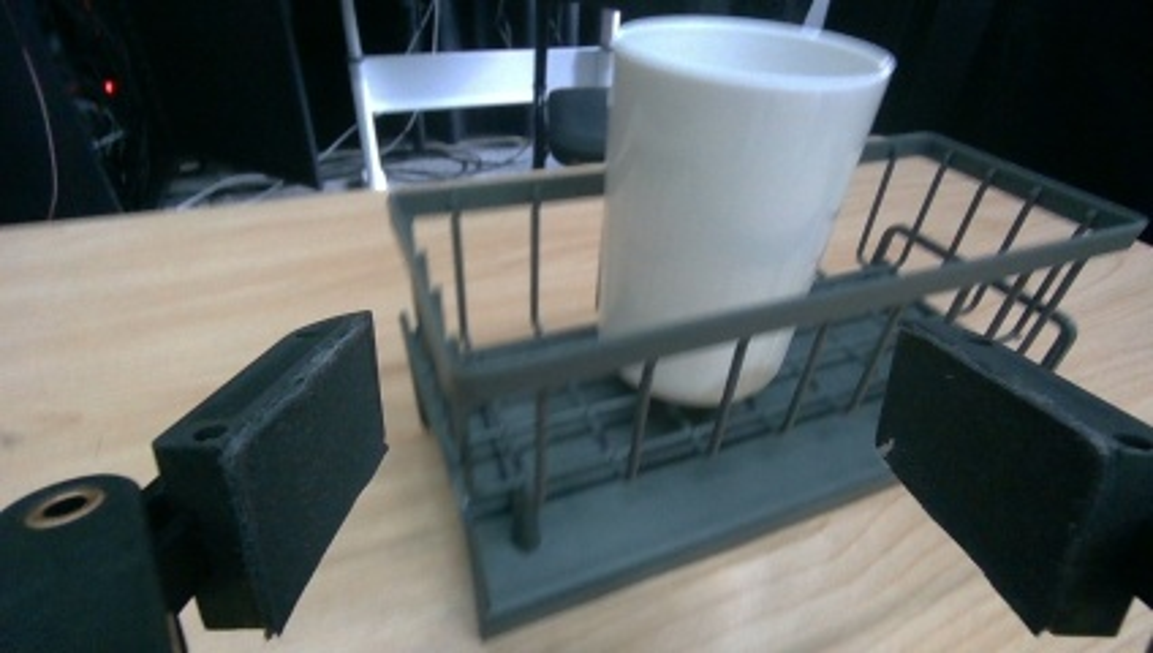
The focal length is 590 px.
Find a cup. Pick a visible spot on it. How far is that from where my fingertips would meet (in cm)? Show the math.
Where the fingertips would meet: at (626, 366), depth ≈ 11.4 cm
Cup: at (743, 96), depth ≈ 13.0 cm
Ahead = object depth - fingertip depth = 13.0 - 11.4 = 1.6 cm
Right of the fingertips ≈ 2.7 cm
Down from the fingertips ≈ -5.8 cm
Distance = sqrt(ahead^2 + right^2 + down^2) = sqrt(1.6^2 + 2.7^2 + (-5.8)^2) = 6.6 cm
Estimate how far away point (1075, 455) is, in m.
0.064
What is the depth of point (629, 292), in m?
0.176
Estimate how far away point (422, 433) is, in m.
0.240
